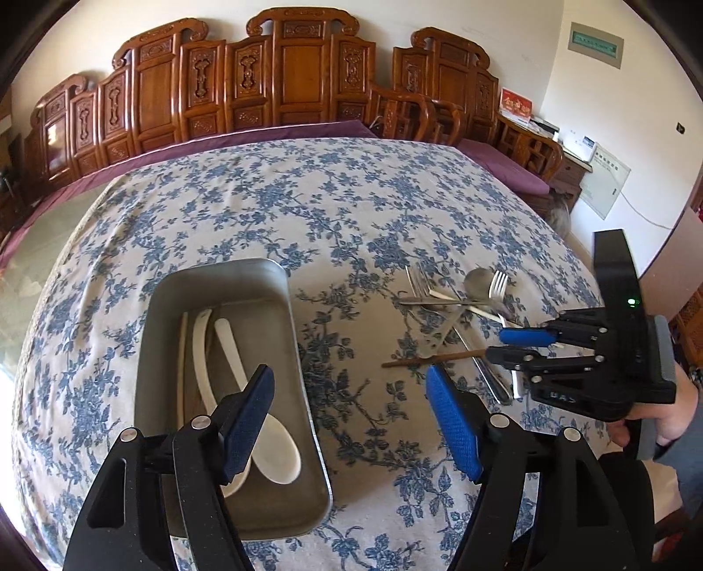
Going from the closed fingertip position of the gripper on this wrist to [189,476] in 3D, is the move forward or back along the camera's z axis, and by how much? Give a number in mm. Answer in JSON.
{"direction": "back", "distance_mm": 80}

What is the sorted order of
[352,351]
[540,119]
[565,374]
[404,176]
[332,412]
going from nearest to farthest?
[565,374]
[332,412]
[352,351]
[404,176]
[540,119]

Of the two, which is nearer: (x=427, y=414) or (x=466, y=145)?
(x=427, y=414)

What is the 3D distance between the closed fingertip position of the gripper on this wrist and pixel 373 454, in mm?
98

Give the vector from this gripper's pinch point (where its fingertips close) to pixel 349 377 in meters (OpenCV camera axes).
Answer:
(-0.001, 0.031, 0.089)

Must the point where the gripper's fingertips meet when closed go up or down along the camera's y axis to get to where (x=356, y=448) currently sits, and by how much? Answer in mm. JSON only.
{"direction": "down", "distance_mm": 78}

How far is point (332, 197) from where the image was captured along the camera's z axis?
399 millimetres

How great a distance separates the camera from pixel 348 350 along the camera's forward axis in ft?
0.776

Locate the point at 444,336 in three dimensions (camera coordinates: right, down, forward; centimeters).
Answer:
(8.8, 3.5, 24.2)

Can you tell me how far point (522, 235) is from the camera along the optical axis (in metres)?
0.412

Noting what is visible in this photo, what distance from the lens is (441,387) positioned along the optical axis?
0.098 meters

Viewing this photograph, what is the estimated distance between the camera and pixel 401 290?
290 mm

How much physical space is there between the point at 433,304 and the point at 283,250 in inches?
7.18

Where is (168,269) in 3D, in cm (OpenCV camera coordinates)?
(-22.1, -3.5, 27.3)

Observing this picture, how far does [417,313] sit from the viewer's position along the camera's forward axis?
272 mm

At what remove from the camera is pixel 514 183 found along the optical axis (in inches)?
35.28

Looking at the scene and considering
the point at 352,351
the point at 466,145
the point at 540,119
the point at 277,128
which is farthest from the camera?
the point at 540,119

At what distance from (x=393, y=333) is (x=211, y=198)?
35.6 centimetres

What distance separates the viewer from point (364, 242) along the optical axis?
1.093ft

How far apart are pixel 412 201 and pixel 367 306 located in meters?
0.237

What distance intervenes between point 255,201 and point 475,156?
98.4cm

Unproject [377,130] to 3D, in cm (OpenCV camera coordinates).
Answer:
(11.4, -73.9, 101.5)

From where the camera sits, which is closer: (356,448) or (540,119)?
(356,448)

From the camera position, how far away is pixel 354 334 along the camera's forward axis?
0.815 feet

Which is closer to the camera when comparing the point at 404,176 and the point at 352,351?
the point at 352,351

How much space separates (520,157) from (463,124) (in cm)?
70.1

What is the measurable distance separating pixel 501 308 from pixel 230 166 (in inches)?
20.93
